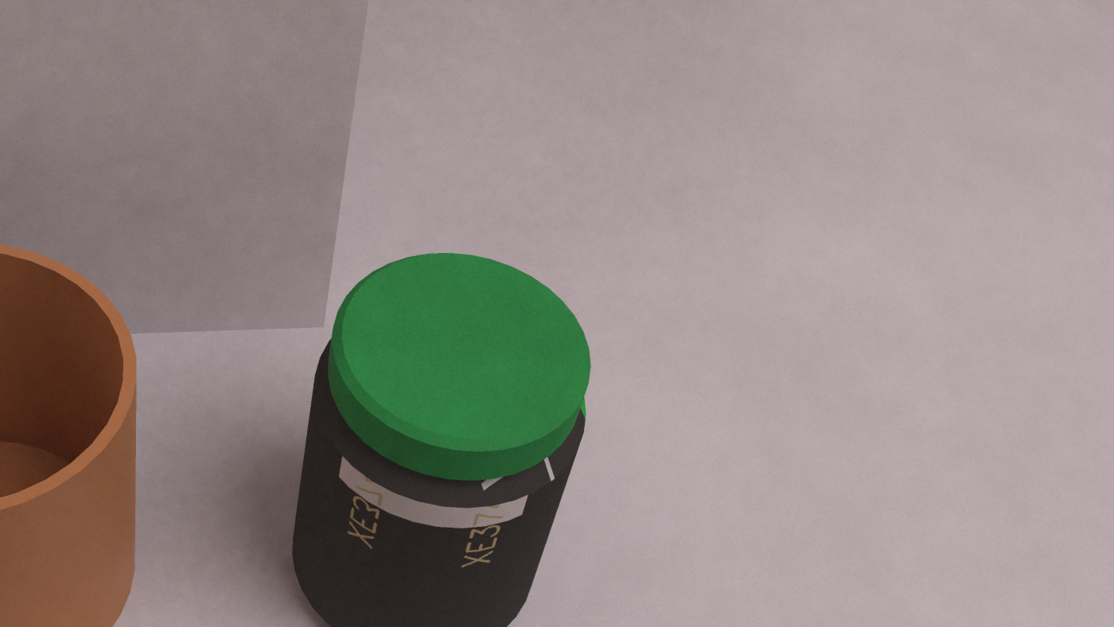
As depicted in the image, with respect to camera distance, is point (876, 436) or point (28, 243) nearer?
point (28, 243)

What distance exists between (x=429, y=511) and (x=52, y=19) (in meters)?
0.151

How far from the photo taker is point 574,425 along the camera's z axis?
379mm

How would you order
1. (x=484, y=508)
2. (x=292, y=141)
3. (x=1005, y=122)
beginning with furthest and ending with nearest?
(x=1005, y=122), (x=292, y=141), (x=484, y=508)

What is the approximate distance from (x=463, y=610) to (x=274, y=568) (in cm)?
6.2

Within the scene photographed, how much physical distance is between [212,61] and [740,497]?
7.93 inches

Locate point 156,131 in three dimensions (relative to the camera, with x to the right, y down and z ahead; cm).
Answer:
(-10.6, -4.8, 41.9)

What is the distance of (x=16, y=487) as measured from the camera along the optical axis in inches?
16.83

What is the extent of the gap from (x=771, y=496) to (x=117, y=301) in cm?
20.4

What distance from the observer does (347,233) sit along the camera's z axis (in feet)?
1.711

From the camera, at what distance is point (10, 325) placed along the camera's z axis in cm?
40.2

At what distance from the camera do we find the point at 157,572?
1.388 ft

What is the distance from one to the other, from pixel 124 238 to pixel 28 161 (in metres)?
0.038

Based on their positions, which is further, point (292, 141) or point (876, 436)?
point (876, 436)

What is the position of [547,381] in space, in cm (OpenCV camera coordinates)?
(-0.2, 1.6, 36.9)

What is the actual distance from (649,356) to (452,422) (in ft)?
0.541

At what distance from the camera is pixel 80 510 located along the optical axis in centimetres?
35.6

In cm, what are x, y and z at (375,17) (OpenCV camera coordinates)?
(-6.9, -11.2, 60.1)

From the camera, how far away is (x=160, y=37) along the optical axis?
0.397 metres

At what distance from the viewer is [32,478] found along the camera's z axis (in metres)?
0.430

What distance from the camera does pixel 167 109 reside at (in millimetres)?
414

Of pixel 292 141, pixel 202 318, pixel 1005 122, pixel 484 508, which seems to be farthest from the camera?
pixel 1005 122
